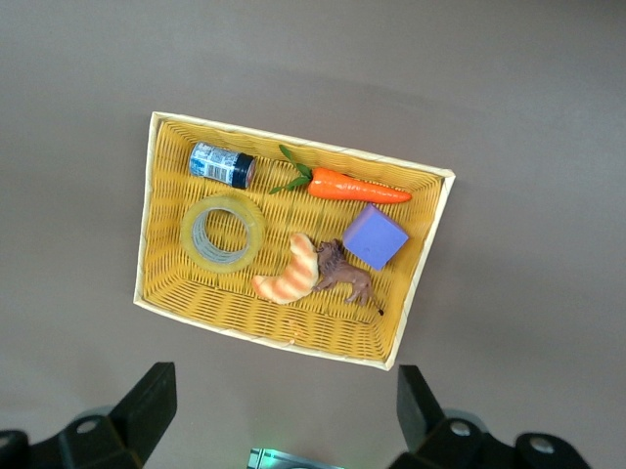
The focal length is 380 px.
Input: I want to know how far the surface at <110, 28> is from the camera. Answer in a sentence.
Output: The surface at <110, 28> appears at a camera distance of 52.2 centimetres.
Input: depth of the surface at <129, 140>
Answer in a sentence.
Output: In this image, the depth of the surface at <129, 140> is roughly 55.6 centimetres.
Input: Now find how far the surface at <482, 167> is from the surface at <80, 92>. Answer in a sentence.
Output: In the real scene, the surface at <80, 92> and the surface at <482, 167> are separated by 58.7 centimetres, point to point.
Input: is the surface at <386, 55> further away than 40 centimetres from cam
Output: yes
Input: In this picture, how far from the camera is the surface at <273, 235>? Answer in a sentence.
Output: The surface at <273, 235> appears at a camera distance of 57.1 centimetres.
